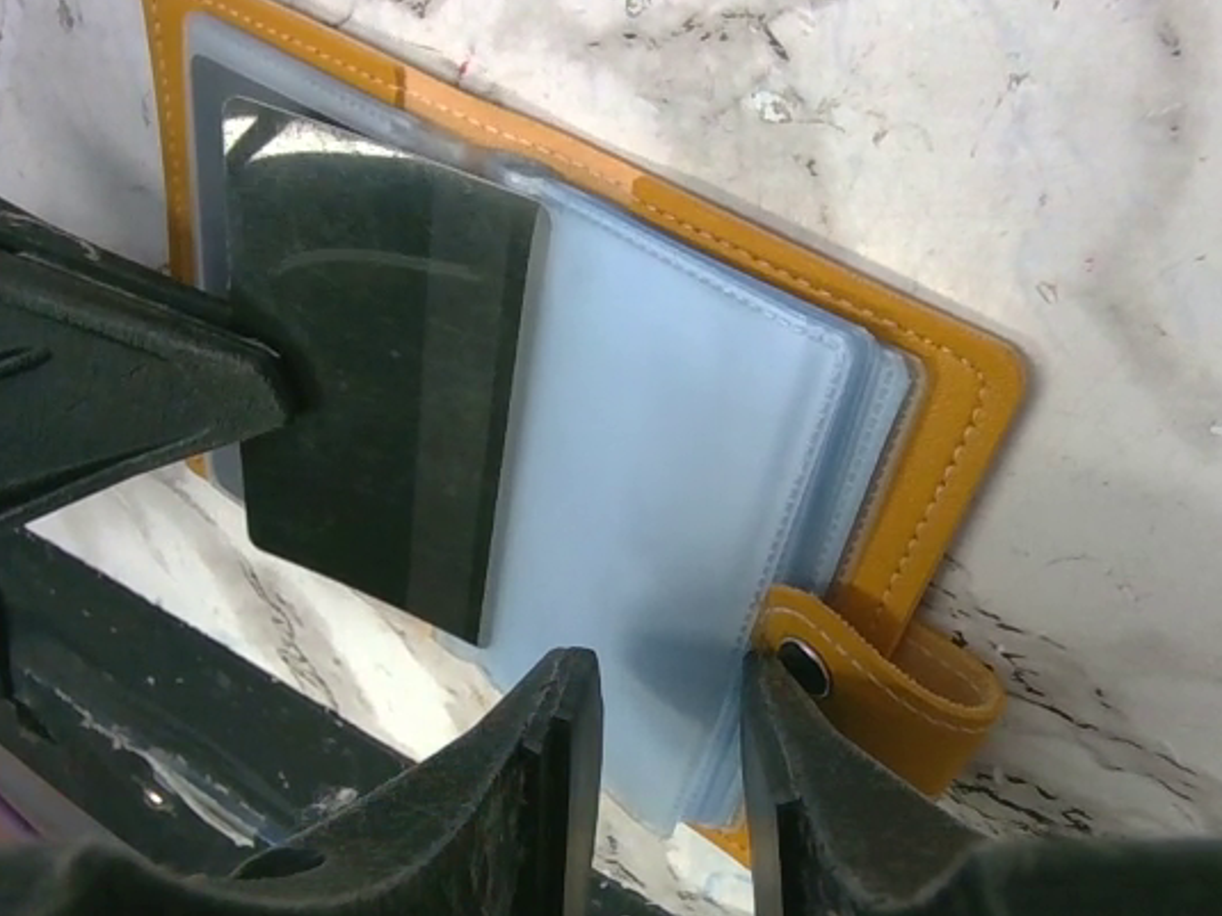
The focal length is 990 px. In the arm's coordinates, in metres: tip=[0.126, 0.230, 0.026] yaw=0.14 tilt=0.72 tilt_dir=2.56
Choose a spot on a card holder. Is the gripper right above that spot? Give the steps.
Card holder: pixel (914, 695)
Going straight down, the gripper lands at: (695, 652)
Error right in the image ~ 0.036 m
Error up in the image ~ 0.005 m (measured in the arm's xy plane; from this camera angle, the point appears below the landing spot)
Image right, in the arm's axes = (cos(yaw), sin(yaw)) = (cos(0.14), sin(0.14)) = (0.990, 0.140)
Image up, in the arm's axes = (-sin(yaw), cos(yaw)) = (-0.140, 0.990)
Move = error right * image right + error up * image up = 0.036 * (0.990, 0.140) + 0.005 * (-0.140, 0.990) = (0.035, 0.010) m
Goal = tip + move = (0.126, 0.230) + (0.035, 0.010) = (0.161, 0.240) m
Distance to move = sqrt(0.035**2 + 0.010**2) = 0.036 m
Lined up (within 0.02 m)? 0.036 >= 0.02, so no
